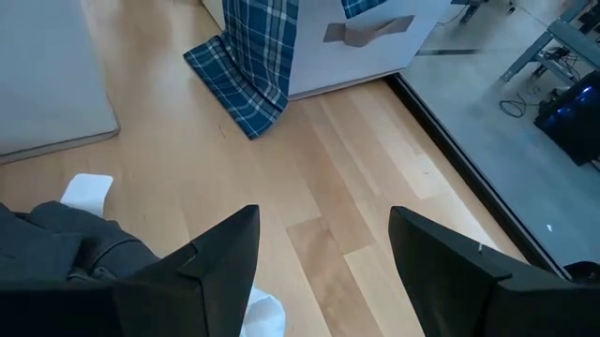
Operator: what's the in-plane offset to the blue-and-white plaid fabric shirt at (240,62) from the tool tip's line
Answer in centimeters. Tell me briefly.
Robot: Shift 8.7 cm to the left and 4.6 cm up.
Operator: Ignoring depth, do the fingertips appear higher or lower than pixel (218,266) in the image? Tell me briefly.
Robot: In the image, the fingertips appear higher than pixel (218,266).
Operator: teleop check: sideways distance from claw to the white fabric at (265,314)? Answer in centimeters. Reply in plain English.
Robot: Roughly 4.0 cm to the left for the white fabric at (265,314).
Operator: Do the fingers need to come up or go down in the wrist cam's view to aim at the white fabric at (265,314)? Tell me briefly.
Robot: It's down.
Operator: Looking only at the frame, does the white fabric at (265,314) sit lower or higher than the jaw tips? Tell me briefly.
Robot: In the frame, the white fabric at (265,314) appears lower than the jaw tips.
